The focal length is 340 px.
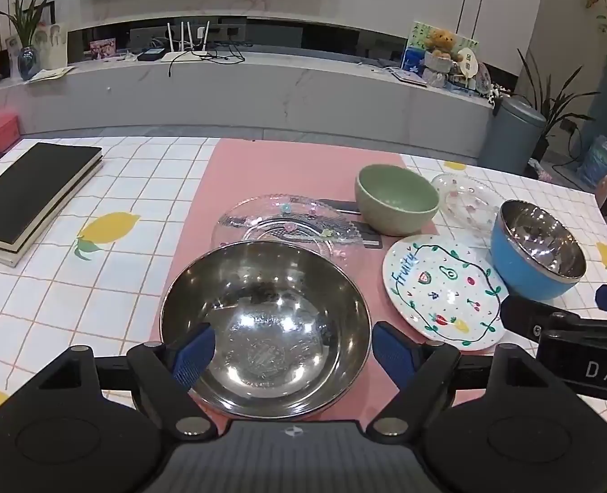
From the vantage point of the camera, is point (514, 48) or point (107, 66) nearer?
point (107, 66)

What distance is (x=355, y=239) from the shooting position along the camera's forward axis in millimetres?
347

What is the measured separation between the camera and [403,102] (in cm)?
138.9

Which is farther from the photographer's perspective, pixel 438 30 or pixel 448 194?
pixel 438 30

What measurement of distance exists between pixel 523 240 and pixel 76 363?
0.423 m

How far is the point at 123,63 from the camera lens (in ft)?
3.942

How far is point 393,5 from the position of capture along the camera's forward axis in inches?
49.90

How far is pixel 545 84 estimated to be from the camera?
1405 millimetres

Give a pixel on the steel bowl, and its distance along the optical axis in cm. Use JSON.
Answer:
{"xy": [264, 328], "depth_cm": 22.2}

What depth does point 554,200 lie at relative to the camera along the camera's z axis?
532 mm

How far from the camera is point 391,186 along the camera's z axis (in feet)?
1.293

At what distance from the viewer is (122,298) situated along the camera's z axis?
0.268 m

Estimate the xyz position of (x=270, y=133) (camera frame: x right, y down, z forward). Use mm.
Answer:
(-141, -496, 1422)

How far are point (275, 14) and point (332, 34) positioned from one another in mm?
297

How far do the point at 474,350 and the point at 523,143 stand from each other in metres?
1.444

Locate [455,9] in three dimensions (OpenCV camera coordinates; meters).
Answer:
(0.776, -1.188, 1.256)

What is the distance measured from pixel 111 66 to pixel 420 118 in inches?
57.14
